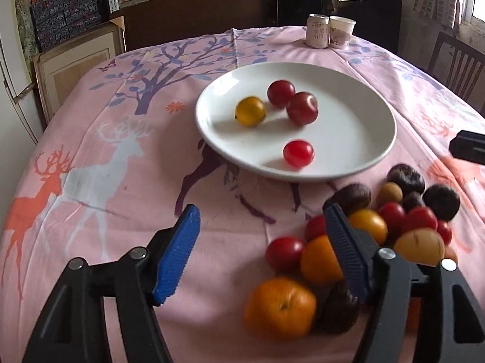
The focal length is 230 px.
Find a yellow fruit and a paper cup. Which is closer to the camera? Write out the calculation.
Yellow fruit: pixel (249, 110), depth ~ 26.8 cm
Paper cup: pixel (342, 32), depth ~ 53.1 cm
Depths: 26.8 < 53.1
Closer to the camera: yellow fruit
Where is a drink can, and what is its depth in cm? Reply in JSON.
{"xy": [317, 30], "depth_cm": 53.1}
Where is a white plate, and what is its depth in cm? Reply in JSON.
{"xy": [358, 99], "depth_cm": 32.1}
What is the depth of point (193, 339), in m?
0.116
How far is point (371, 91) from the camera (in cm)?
31.2
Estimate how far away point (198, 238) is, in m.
0.184
